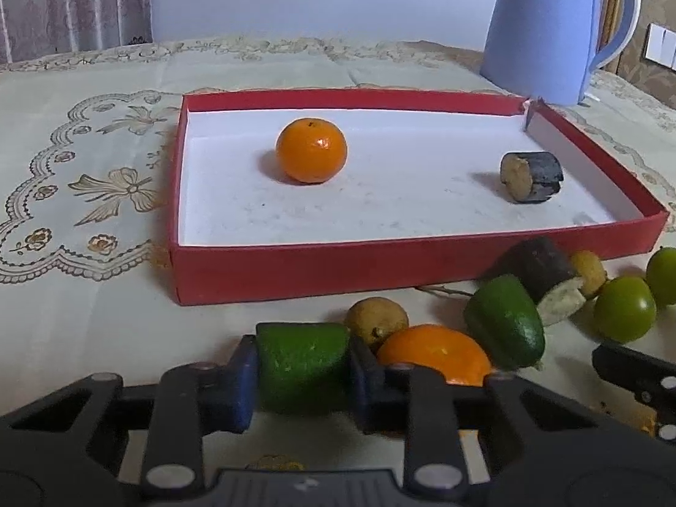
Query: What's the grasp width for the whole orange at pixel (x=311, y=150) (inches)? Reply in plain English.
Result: In reality, the whole orange at pixel (x=311, y=150) is 1.8 inches wide.
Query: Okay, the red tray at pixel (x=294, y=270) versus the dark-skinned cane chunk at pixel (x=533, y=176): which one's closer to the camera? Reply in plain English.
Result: Of the red tray at pixel (x=294, y=270) and the dark-skinned cane chunk at pixel (x=533, y=176), nearest the camera position is the red tray.
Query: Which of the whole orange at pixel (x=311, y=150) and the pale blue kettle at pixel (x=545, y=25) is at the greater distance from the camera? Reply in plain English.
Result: As for the whole orange at pixel (x=311, y=150) and the pale blue kettle at pixel (x=545, y=25), the farther away is the pale blue kettle.
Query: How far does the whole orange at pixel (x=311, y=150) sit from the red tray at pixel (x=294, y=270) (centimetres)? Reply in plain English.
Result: The vector from the red tray at pixel (x=294, y=270) to the whole orange at pixel (x=311, y=150) has a length of 10.0 centimetres.
